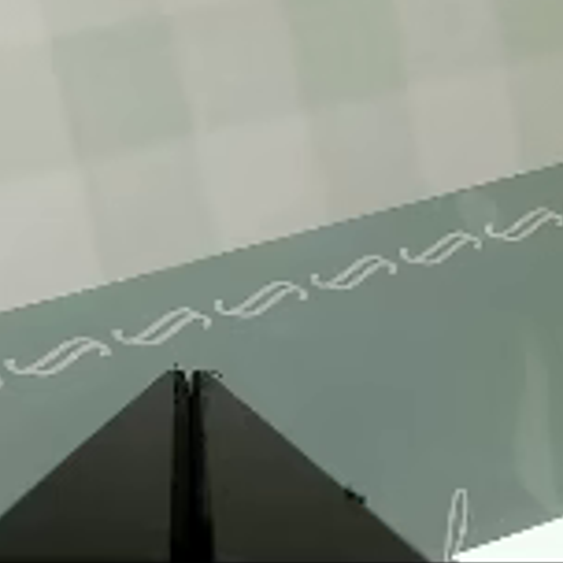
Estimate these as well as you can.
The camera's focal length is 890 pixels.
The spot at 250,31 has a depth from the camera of 11 inches.
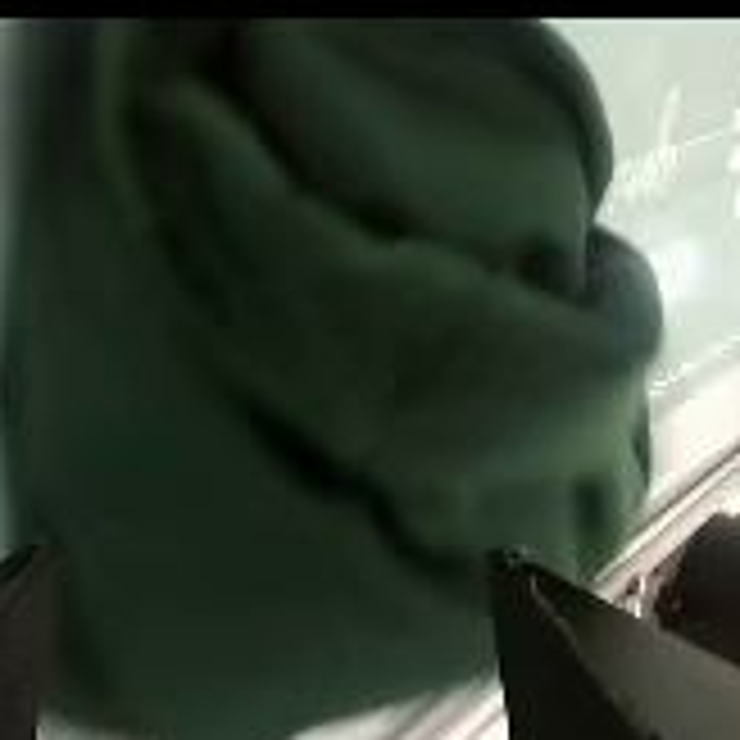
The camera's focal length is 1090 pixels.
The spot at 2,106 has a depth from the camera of 9 inches.
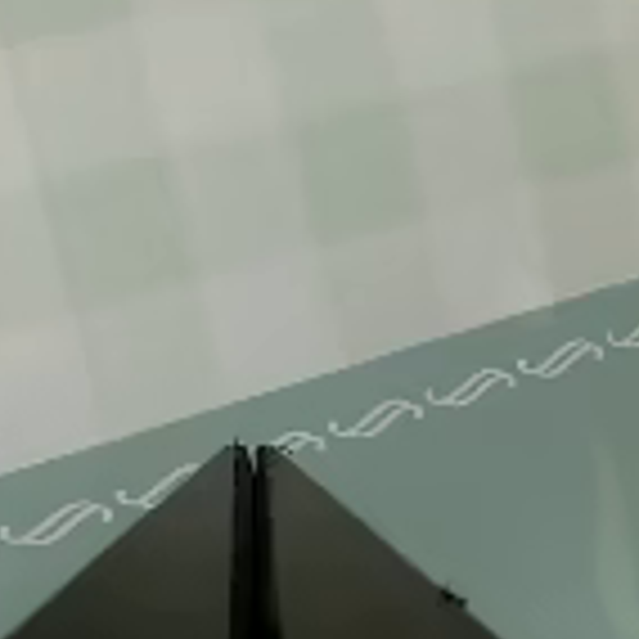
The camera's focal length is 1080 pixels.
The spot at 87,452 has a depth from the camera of 13 inches.
